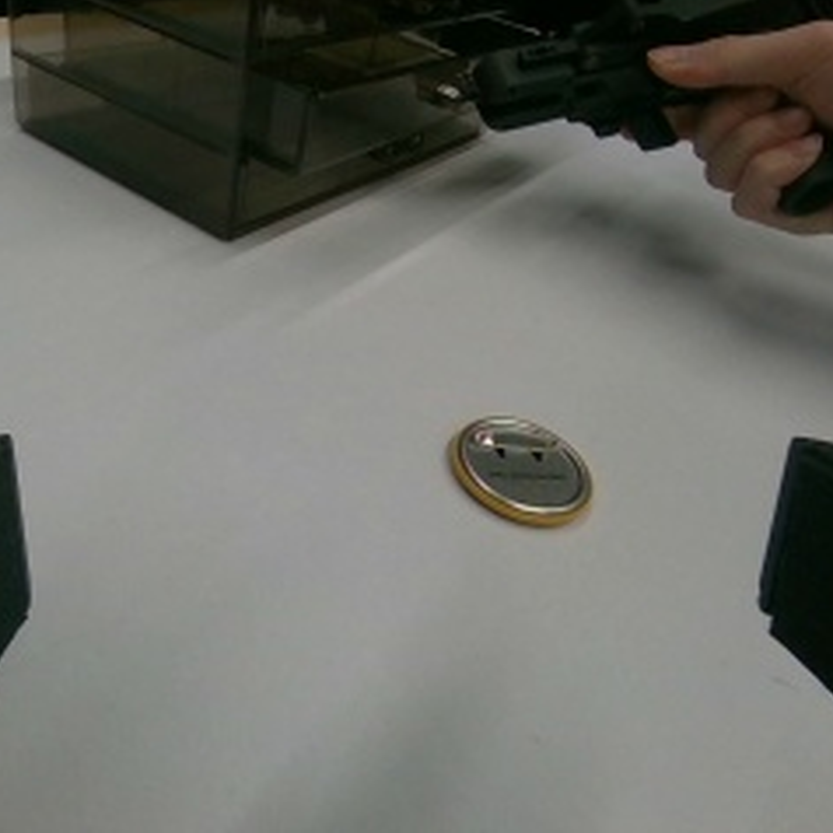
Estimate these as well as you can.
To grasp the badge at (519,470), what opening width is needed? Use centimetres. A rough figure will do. approx. 4 centimetres
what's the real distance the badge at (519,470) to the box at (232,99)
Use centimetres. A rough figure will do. approx. 17 centimetres
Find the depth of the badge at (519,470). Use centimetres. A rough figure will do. approx. 23 centimetres
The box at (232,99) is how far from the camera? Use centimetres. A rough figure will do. approx. 28 centimetres
